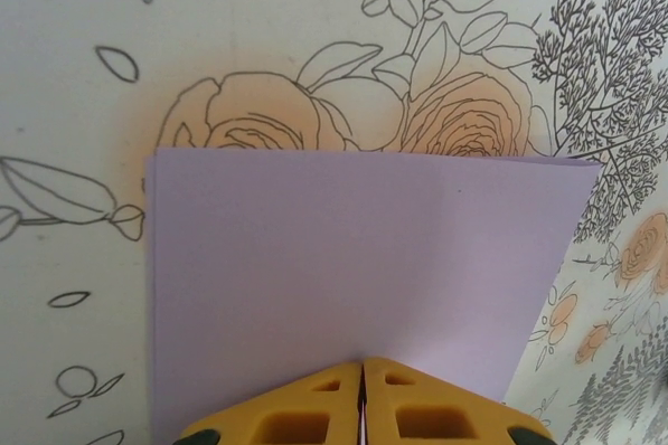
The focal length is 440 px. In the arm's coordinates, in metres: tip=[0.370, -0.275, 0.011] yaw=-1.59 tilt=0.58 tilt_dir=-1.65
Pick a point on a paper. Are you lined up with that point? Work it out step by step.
Paper: pixel (302, 262)
Going straight down, the gripper lands at: (359, 377)
Offset right in the picture ≈ -0.011 m
Offset up in the picture ≈ 0.034 m
Picture right, in the arm's axes = (cos(yaw), sin(yaw)) = (cos(-1.59), sin(-1.59)) = (-0.019, -1.000)
Picture up, in the arm's axes = (-sin(yaw), cos(yaw)) = (1.000, -0.019)
Move = offset right × picture right + offset up × picture up = -0.011 × (-0.019, -1.000) + 0.034 × (1.000, -0.019) = (0.034, 0.010) m
Target = tip + move = (0.370, -0.275) + (0.034, 0.010) = (0.404, -0.265) m
Distance to move = √(0.034² + 0.010²) = 0.035 m
Lined up (within 0.02 m)? 0.035 ≥ 0.02, so no
